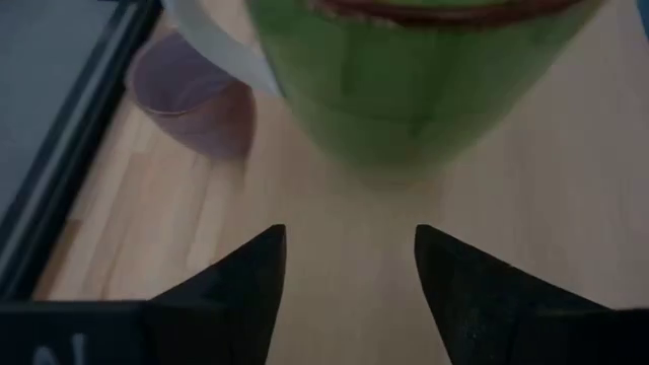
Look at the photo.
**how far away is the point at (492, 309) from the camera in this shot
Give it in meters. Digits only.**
0.067

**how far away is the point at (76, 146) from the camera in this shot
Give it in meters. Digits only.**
0.325

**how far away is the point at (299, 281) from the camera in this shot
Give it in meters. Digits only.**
0.274

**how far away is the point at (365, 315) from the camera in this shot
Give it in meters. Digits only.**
0.261

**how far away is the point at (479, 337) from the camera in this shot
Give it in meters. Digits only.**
0.072

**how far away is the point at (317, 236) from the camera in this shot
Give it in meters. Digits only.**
0.287

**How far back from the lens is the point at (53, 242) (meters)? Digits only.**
0.300

